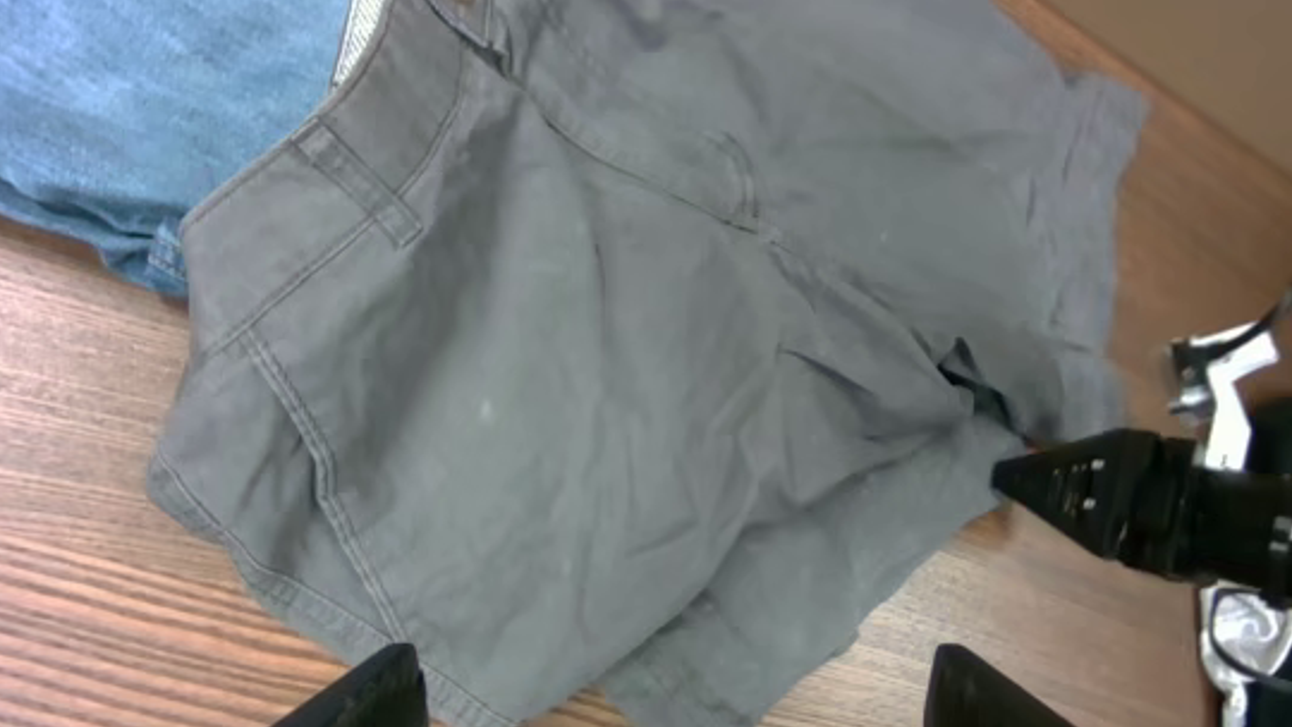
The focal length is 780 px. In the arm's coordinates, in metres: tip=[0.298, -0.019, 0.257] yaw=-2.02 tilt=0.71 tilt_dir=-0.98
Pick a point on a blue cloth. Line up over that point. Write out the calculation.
Blue cloth: at (111, 84)
Going straight down, the gripper lands at: (440, 564)
Gap right in the picture ≈ -0.122 m
Gap up in the picture ≈ 0.165 m
Picture right, in the arm's axes = (cos(yaw), sin(yaw)) = (cos(-2.02), sin(-2.02)) = (-0.434, -0.901)
Picture up, in the arm's axes = (-sin(yaw), cos(yaw)) = (0.901, -0.434)
Move = gap right × picture right + gap up × picture up = -0.122 × (-0.434, -0.901) + 0.165 × (0.901, -0.434) = (0.202, 0.038) m
New position = tip + move = (0.298, -0.019) + (0.202, 0.038) = (0.500, 0.019) m
Length of the move = √(0.202² + 0.038²) = 0.206 m
Lined up before the move (within 0.02 m)? 0.206 ≥ 0.02, so no
